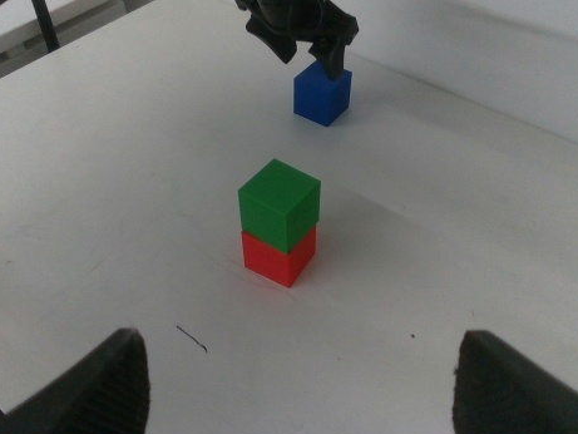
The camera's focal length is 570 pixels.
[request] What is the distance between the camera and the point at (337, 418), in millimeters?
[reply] 434 mm
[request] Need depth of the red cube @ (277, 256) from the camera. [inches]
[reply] 19.4 in
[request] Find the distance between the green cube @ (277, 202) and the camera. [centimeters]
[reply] 45.6 cm
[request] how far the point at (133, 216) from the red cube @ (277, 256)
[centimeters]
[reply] 17.4 cm
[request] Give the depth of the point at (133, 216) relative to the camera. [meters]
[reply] 0.575 m
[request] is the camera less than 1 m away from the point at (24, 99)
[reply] yes
